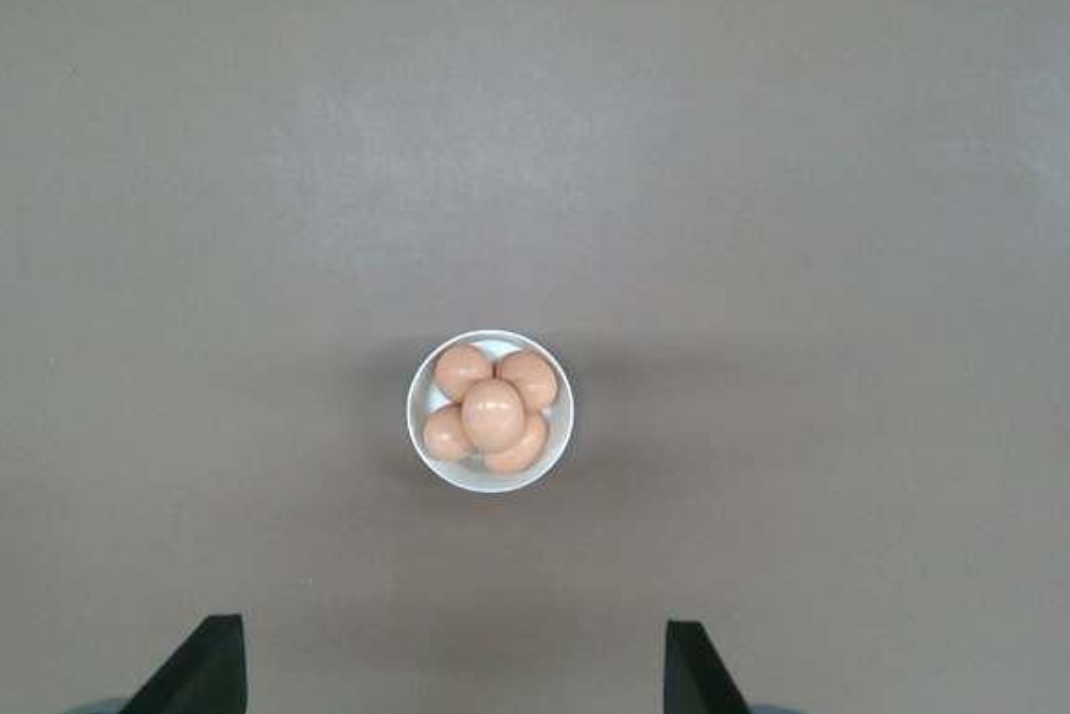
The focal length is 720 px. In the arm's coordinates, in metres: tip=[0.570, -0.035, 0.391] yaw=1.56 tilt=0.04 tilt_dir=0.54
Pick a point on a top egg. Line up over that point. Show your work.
Top egg: pixel (493, 414)
Spot straight below the gripper: (477, 390)
Gap right in the image: about 0.011 m
Gap up in the image: about -0.016 m
Image right, in the arm's axes = (cos(yaw), sin(yaw)) = (cos(1.56), sin(1.56)) = (0.011, 1.000)
Image up, in the arm's axes = (-sin(yaw), cos(yaw)) = (-1.000, 0.011)
Move = gap right * image right + gap up * image up = 0.011 * (0.011, 1.000) + (-0.016) * (-1.000, 0.011) = (0.016, 0.011) m
Target = tip + move = (0.570, -0.035) + (0.016, 0.011) = (0.586, -0.024) m
Distance to move = sqrt(0.016^2 + 0.011^2) = 0.019 m
Lined up already (within 0.02 m)? 0.019 < 0.02, so yes
